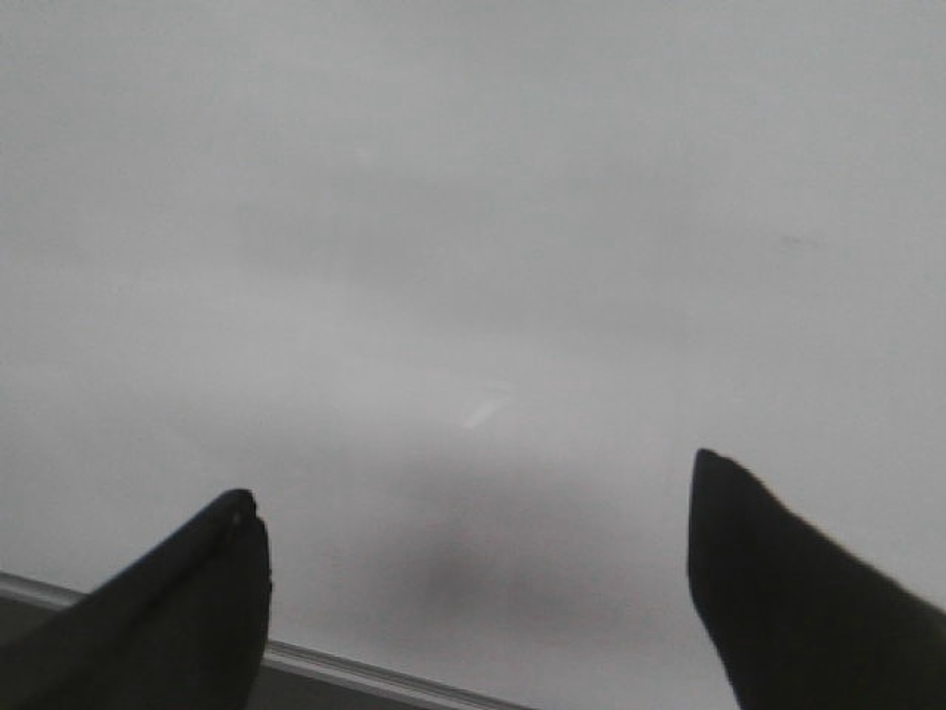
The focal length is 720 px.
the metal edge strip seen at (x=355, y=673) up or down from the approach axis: down
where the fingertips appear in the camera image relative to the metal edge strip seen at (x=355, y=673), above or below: above
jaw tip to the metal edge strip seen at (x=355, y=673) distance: 11in
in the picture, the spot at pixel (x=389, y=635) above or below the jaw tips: below
